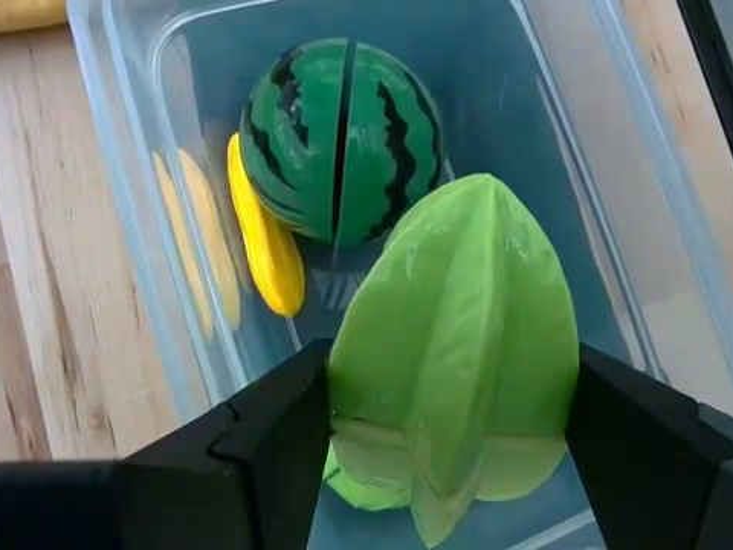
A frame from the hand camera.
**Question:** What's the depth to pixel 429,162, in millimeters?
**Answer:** 141 mm

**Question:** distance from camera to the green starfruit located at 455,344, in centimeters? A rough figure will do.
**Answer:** 8 cm

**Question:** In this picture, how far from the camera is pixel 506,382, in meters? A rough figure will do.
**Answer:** 0.09 m

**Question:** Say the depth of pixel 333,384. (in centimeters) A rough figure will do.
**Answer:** 9 cm

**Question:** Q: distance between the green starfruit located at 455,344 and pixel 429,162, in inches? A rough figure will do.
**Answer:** 3 in

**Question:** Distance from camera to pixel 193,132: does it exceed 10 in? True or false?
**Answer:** False

